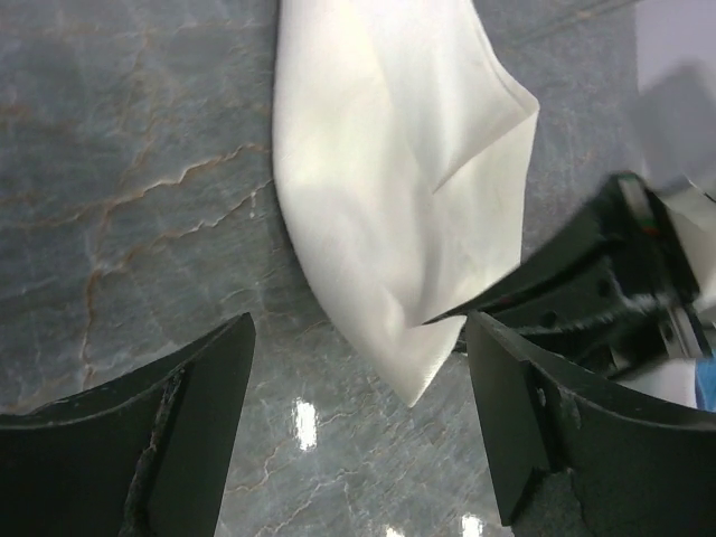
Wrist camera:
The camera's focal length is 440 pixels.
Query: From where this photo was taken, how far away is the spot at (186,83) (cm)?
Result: Roughly 17.8 cm from the viewpoint.
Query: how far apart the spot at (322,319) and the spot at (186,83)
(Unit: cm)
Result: Best guess: 12.4 cm.
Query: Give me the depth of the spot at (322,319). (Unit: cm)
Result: Maybe 22.6 cm.
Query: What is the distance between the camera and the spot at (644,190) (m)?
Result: About 0.178 m.
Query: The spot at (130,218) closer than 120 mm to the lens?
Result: no
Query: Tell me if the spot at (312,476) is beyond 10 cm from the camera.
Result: yes
